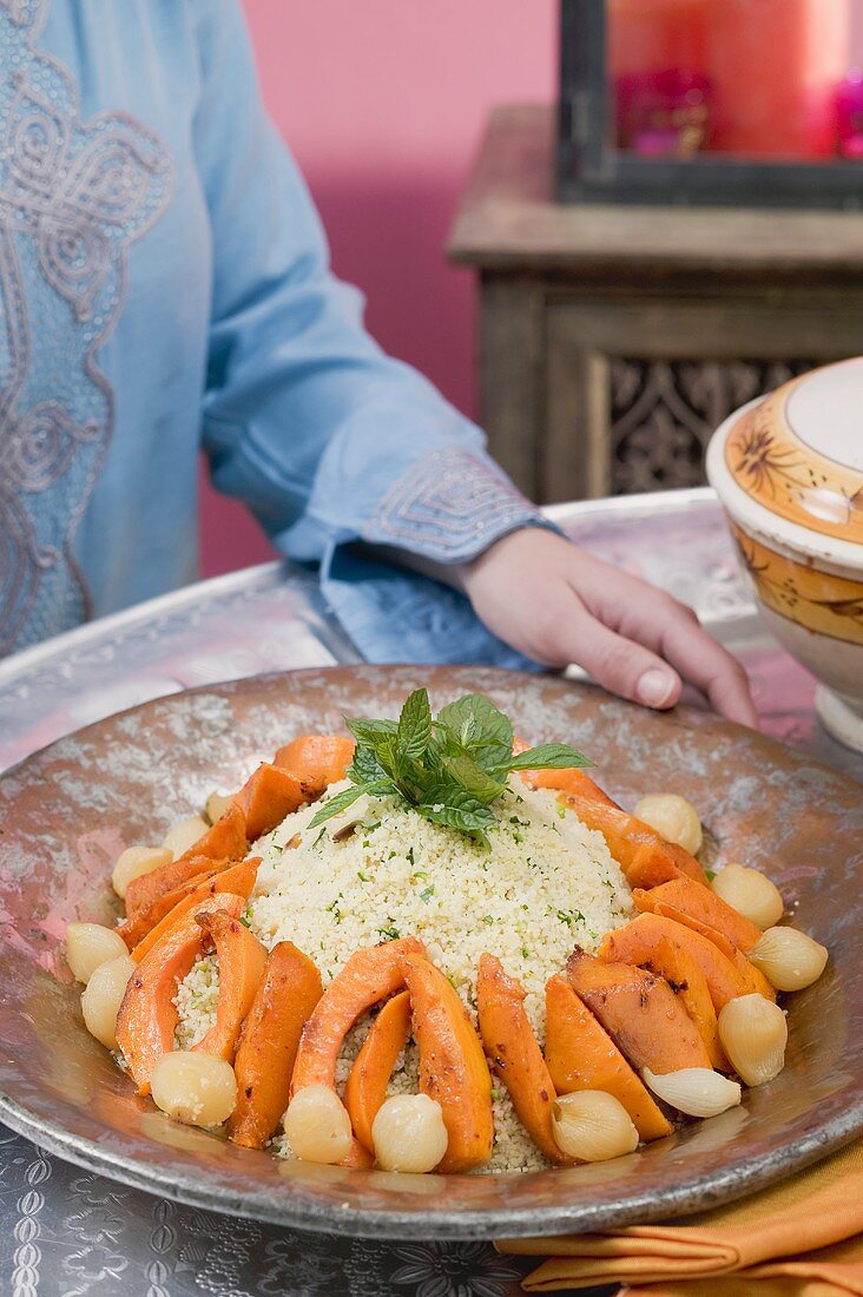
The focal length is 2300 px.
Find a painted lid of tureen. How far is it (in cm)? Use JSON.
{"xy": [806, 451], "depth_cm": 102.5}
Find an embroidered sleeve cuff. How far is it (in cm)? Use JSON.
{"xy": [450, 507], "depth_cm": 124.9}
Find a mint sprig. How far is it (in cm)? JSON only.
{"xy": [441, 762], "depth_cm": 93.3}
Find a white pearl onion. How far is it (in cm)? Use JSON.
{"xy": [694, 1090], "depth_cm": 86.2}
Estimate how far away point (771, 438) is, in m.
1.051
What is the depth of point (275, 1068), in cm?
86.6
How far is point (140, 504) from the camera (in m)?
1.469
